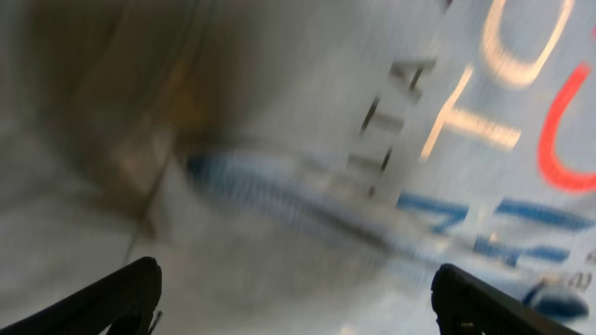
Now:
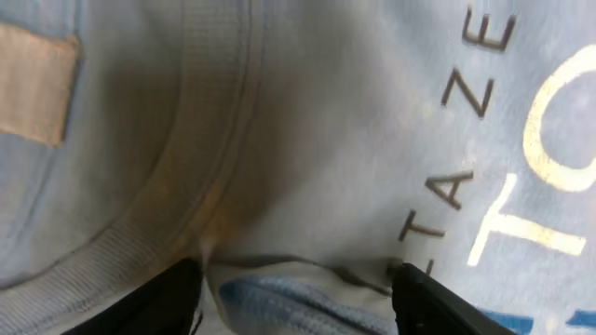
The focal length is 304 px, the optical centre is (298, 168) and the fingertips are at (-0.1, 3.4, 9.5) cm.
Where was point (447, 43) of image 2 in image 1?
out of view
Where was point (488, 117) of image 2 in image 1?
[456, 1]
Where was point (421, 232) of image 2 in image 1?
[382, 121]
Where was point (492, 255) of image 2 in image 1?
[442, 148]
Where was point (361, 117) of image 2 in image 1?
out of view
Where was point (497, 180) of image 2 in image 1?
[456, 70]
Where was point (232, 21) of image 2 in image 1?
out of view
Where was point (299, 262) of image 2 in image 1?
[266, 146]
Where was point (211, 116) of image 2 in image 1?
out of view
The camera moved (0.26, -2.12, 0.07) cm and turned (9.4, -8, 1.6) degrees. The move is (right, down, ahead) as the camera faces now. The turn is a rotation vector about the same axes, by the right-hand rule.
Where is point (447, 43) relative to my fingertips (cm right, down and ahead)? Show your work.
In image 1: out of view, so can't triangulate
Depth by eye ≈ 8.2 cm
Right of the camera = (x - centre x) * depth / focal length = (447 - 298) * 8.2 / 304 = 4.0 cm
Down from the camera = (y - centre y) * depth / focal length = (43 - 168) * 8.2 / 304 = -3.4 cm
Offset = (right, down, depth) - fingertips = (4.0, -3.4, 8.2) - (-0.1, 3.4, 9.5) = (4.1, -6.8, -1.3) cm
Would the fingertips close on that exact spot? no
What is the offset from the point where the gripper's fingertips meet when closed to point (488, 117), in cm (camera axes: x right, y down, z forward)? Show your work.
In image 1: (456, 1)
Lens distortion: small
Without the rotation = (456, 1) rotated by (-9.4, 8, -1.6) degrees = (495, 46)
Disparity in y = 46 - 117 = -71 px
Pixels from centre = 46 - 168 = -122 px
Depth = (focal length * move down - pixels from centre * move ahead) / disparity = (304 * (-2.12) - (-122) * 0.07) / (-71) = (-644.48 - (-8.54)) / (-71) = -635.94 / (-71) = 9.0 cm
Right of the camera = (x - centre x) * depth / focal length = (488 - 298) * 9.0 / 304 = 5.6 cm
Down from the camera = (y - centre y) * depth / focal length = (117 - 168) * 9.0 / 304 = -1.5 cm
Offset = (right, down, depth) - fingertips = (5.6, -1.5, 9.0) - (-0.1, 3.4, 9.5) = (5.7, -4.9, -0.5) cm
Would the fingertips close on that exact spot? no
